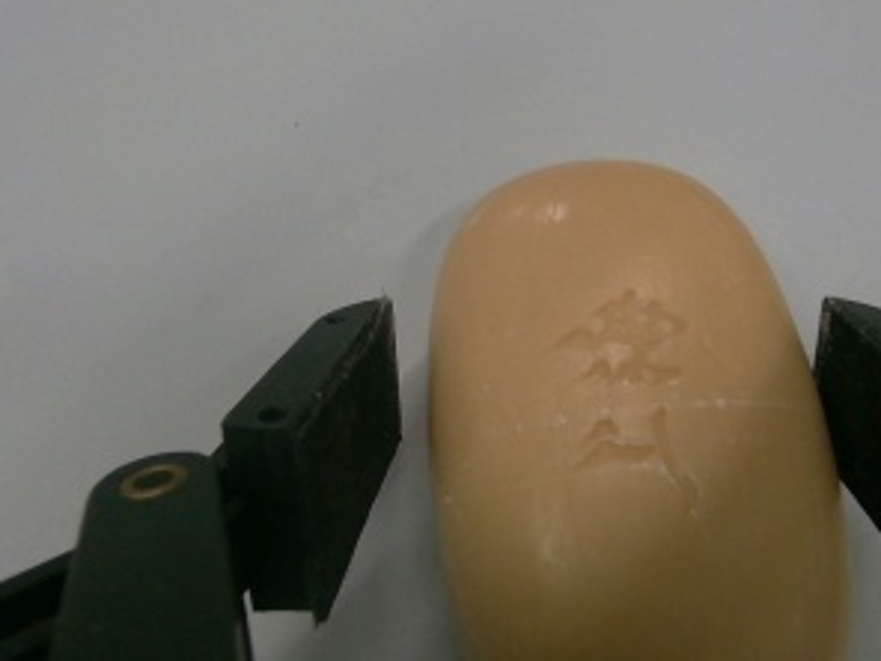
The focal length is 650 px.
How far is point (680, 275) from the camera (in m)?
0.084
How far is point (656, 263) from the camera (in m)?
0.085
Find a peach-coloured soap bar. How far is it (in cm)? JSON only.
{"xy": [635, 460], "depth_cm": 7.3}
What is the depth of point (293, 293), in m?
0.122
